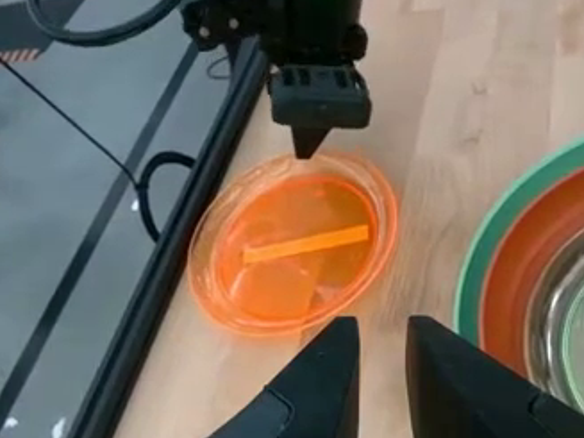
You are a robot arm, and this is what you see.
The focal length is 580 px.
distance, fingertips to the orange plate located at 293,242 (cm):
31.5
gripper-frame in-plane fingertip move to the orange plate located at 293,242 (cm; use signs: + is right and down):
[-3.9, 8.2]
